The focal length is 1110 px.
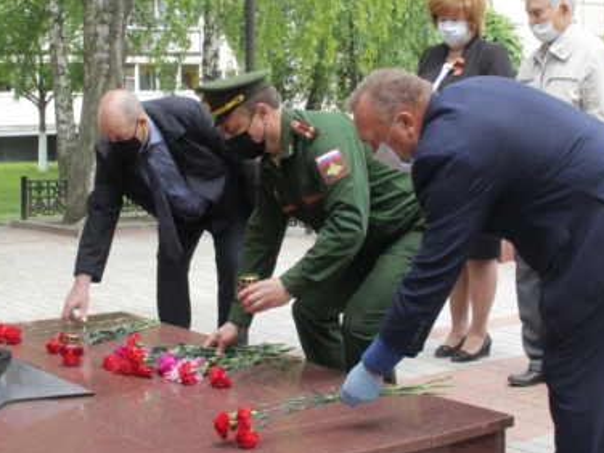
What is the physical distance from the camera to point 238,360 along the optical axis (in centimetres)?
438

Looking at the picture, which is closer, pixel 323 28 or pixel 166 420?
pixel 166 420

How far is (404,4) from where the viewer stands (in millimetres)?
13653

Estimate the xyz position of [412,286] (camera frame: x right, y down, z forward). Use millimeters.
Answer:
(320, 175, 3221)

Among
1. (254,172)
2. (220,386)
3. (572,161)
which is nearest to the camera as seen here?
(572,161)

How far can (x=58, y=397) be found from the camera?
402 cm

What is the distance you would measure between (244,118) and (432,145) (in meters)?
1.30

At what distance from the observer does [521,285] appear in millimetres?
5726

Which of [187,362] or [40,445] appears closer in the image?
[40,445]

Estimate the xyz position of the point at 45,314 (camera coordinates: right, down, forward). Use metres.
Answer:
(-1.98, 0.68, 8.67)

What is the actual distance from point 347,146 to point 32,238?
11.4 m

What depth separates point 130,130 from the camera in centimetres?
504

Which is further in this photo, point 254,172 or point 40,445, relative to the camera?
point 254,172

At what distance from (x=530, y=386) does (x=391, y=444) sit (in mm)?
2589

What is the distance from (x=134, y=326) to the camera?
17.1ft

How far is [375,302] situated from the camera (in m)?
4.28

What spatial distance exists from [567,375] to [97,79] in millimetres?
12088

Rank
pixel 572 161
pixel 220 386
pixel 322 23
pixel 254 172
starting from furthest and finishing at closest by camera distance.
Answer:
pixel 322 23
pixel 254 172
pixel 220 386
pixel 572 161

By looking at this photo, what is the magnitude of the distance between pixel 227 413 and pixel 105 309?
5606 mm

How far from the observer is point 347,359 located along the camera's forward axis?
4.41 m

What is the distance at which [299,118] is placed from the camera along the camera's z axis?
430cm

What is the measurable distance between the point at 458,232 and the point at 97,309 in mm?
6032

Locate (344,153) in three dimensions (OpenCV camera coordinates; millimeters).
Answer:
(160, -275, 4154)
